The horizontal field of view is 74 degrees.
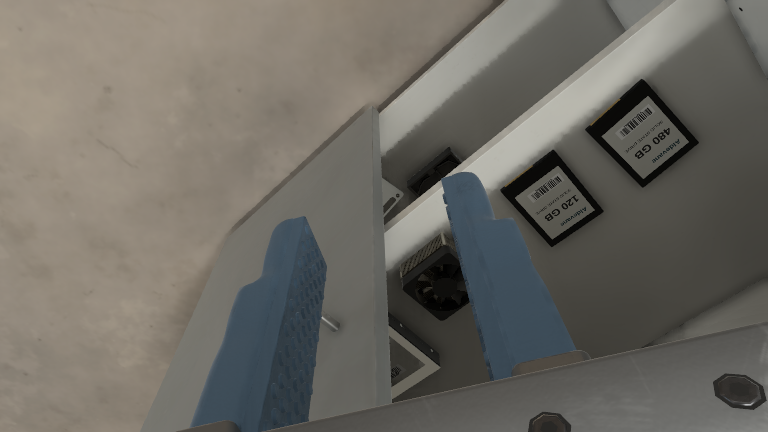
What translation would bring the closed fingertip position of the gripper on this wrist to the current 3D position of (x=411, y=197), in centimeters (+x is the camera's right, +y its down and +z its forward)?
(5.2, -3.7, 80.5)

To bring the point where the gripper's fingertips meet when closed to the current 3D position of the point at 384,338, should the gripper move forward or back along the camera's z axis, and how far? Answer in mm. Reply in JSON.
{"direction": "forward", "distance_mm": 249}

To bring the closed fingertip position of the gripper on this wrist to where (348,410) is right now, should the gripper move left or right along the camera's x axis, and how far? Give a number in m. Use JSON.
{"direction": "left", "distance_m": 0.024}

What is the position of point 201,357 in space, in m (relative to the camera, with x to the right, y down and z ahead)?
(-0.231, 0.179, 0.649)

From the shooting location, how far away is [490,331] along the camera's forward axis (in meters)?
0.09

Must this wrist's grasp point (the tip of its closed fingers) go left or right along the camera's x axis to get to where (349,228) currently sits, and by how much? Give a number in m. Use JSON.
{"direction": "left", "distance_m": 0.038}

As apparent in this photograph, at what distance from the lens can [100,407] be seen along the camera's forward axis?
1.37 metres

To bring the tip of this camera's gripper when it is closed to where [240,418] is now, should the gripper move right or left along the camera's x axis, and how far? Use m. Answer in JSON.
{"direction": "left", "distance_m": 0.025}

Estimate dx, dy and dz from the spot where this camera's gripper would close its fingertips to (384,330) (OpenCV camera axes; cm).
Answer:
(0.1, 9.0, 25.7)

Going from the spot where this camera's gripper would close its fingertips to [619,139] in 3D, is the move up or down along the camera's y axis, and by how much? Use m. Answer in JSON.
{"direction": "up", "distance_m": 0.081}

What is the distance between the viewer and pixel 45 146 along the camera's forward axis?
995 millimetres

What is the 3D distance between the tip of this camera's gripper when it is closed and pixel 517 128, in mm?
405

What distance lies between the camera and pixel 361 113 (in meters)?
0.98

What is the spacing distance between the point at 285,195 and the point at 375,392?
1.960 feet

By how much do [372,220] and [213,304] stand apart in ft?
1.16

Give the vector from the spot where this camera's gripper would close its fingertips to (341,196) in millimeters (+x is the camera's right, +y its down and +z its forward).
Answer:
(-55, -28, 520)

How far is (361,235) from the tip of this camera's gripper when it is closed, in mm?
388

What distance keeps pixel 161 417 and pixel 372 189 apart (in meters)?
0.37

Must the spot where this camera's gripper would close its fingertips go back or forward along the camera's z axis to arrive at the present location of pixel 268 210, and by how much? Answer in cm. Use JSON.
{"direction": "forward", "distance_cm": 76.2}

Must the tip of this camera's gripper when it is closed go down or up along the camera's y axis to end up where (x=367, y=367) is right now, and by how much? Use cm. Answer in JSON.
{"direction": "down", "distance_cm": 10.8}
